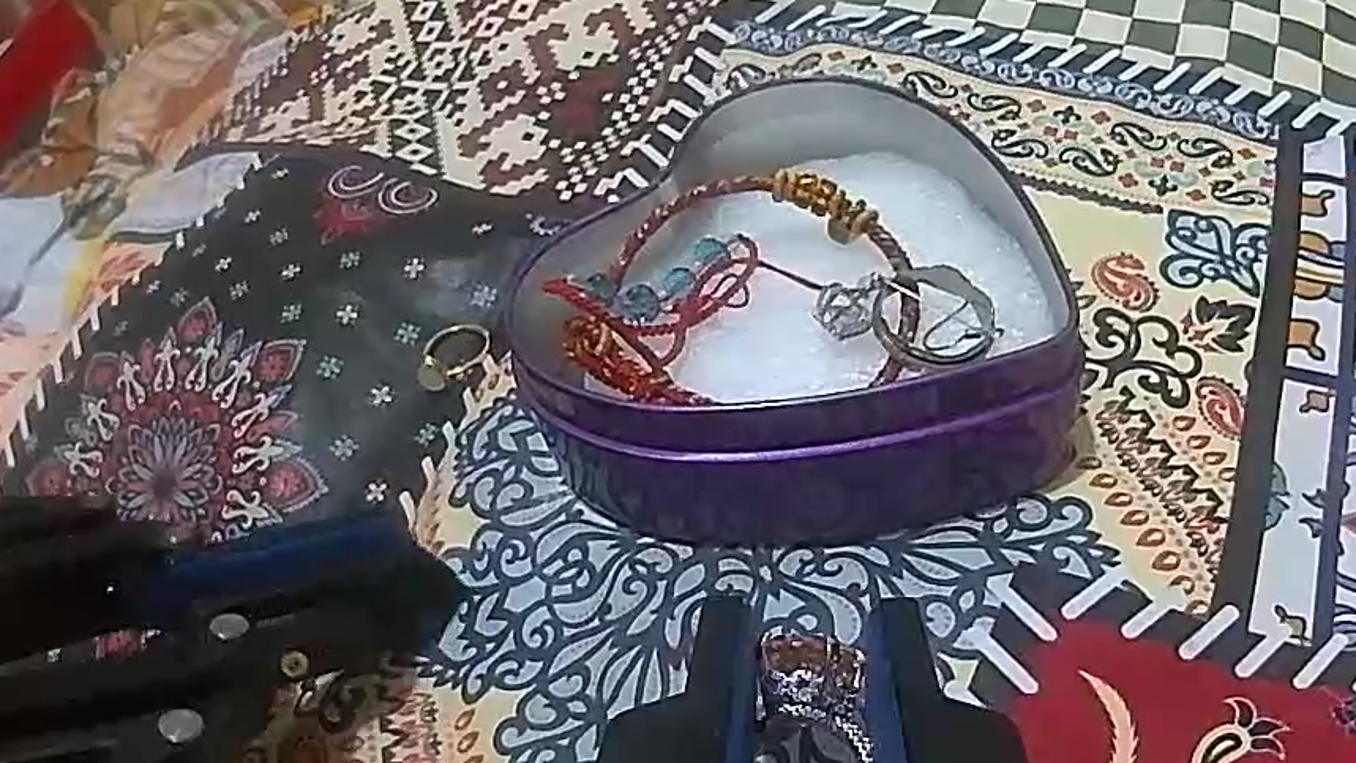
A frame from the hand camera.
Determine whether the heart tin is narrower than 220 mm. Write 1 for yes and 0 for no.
1
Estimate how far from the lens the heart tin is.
About 152 mm.
